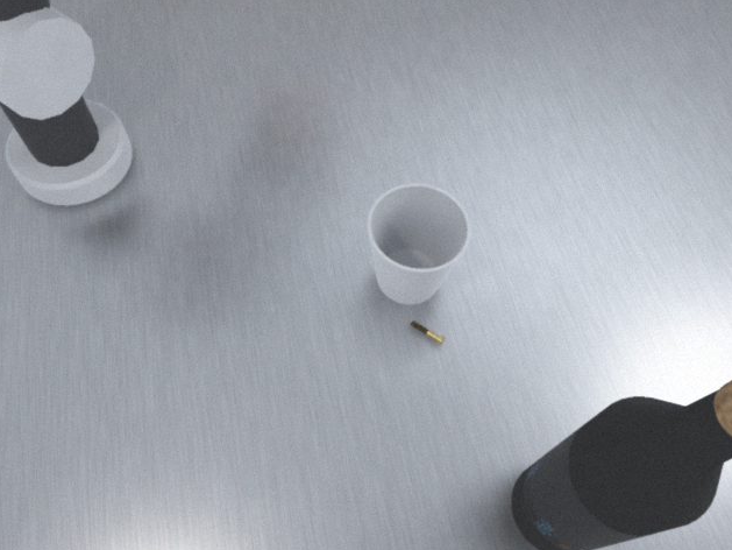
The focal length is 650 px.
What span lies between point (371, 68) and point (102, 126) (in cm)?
31.0

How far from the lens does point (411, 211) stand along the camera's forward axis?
1.986 ft

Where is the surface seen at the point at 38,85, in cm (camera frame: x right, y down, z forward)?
(-26.9, -15.6, 53.3)

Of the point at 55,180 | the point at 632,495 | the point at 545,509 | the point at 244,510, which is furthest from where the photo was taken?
the point at 55,180

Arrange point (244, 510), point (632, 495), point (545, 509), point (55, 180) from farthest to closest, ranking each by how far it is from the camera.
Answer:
point (55, 180) > point (244, 510) > point (545, 509) > point (632, 495)

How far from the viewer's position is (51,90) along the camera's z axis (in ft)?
1.79

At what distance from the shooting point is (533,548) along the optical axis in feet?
1.73

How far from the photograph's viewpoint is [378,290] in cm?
63.1

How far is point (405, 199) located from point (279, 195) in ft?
0.51

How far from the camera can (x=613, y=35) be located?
0.81 m

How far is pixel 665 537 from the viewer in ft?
1.76

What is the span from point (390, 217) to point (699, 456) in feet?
1.14

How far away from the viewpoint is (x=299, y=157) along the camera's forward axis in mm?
702

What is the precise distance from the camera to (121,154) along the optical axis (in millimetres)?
658

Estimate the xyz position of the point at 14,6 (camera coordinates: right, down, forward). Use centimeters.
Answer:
(-26.8, -20.5, 49.4)

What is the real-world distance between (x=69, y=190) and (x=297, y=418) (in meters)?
0.32

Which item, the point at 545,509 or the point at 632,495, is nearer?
the point at 632,495

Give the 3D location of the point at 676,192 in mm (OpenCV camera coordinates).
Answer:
(337, -89, 703)

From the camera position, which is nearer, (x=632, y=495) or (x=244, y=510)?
(x=632, y=495)

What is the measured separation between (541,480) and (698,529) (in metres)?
0.18

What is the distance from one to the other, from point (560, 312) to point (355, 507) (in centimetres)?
26.7

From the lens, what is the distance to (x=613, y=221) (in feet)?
2.23
